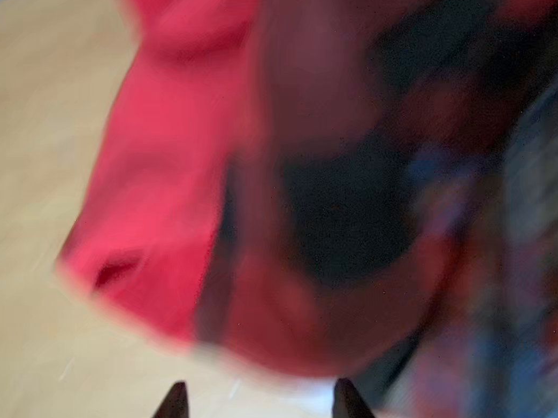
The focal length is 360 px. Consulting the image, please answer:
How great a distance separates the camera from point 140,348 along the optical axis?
26.9cm

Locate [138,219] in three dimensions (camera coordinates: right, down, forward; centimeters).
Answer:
(-7.3, 0.5, 18.0)

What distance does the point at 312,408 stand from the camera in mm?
247

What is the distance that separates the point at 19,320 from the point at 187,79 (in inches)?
10.28

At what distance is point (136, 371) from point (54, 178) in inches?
6.44

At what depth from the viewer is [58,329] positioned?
0.282 metres

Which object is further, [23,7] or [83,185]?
[23,7]

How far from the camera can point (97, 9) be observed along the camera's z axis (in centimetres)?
29.1

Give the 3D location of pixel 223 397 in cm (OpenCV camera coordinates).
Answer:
(-4.0, 12.5, 25.7)

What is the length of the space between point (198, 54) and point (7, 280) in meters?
0.270

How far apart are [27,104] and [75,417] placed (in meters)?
0.250

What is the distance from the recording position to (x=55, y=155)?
291 mm

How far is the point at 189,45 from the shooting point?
154 millimetres

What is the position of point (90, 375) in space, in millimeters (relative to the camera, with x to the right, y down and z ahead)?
(-148, 122, 275)

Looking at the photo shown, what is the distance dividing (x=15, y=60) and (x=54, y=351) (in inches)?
9.55

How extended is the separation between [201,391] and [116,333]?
7.8 cm

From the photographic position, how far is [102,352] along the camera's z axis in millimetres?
275

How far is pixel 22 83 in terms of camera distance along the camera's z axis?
0.301 m

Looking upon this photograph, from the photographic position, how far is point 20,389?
286mm
